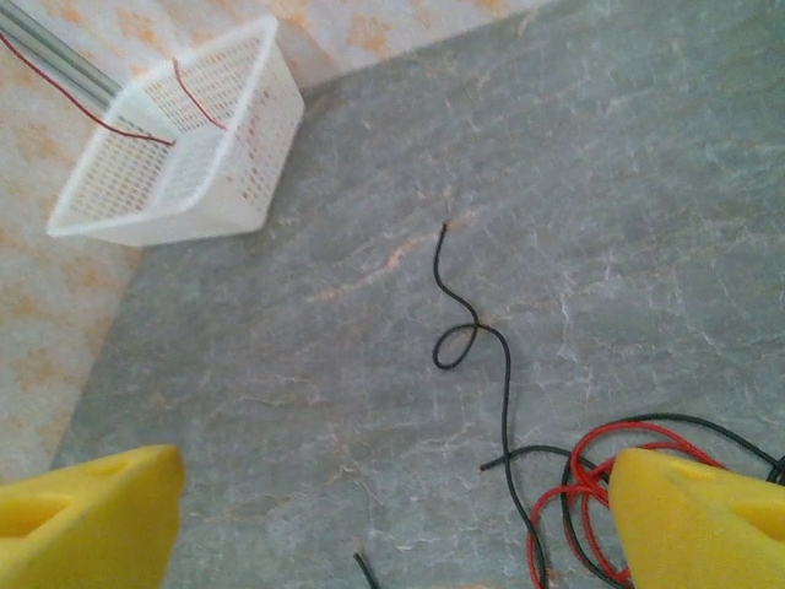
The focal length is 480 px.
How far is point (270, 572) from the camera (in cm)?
36.2
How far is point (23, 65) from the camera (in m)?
0.644
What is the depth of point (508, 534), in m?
0.289
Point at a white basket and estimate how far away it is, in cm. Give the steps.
Position in the image: (135, 190)
Endpoints: (54, 210), (303, 105)
Apparent span = sqrt((303 - 54)**2 + (210 - 105)**2) = 270 px
True span ~ 36.5 cm
Distance = focal length * true span / apparent span = 480 * 36.5 / 270 = 64.9 cm
